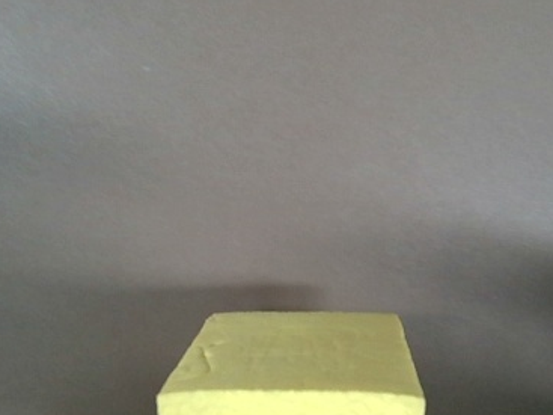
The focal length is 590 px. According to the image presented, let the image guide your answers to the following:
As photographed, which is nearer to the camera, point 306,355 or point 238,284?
point 306,355

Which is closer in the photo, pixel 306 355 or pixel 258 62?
pixel 306 355

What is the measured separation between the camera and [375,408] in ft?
0.392

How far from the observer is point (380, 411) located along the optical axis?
120 mm

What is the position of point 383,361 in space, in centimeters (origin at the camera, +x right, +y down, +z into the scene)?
(2.6, 3.8, 13.9)

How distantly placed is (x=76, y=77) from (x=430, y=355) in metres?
0.172

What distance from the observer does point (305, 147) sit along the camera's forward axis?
8.87 inches

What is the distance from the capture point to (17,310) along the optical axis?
0.738ft

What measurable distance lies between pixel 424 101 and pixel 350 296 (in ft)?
0.267

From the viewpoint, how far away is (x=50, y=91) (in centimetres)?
22.1

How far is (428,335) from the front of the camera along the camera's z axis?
0.758 feet

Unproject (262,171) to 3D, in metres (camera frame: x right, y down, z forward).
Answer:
(-0.005, -0.013, 0.225)

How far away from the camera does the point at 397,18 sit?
8.81 inches

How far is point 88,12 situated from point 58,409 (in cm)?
14.8

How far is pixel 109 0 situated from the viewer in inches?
8.67

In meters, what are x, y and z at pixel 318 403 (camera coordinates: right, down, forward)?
(0.009, 0.041, 0.120)

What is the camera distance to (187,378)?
13.1 centimetres

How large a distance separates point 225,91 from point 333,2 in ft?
0.173

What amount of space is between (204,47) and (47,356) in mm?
130

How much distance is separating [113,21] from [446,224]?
146 millimetres

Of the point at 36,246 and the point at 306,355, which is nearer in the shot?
the point at 306,355
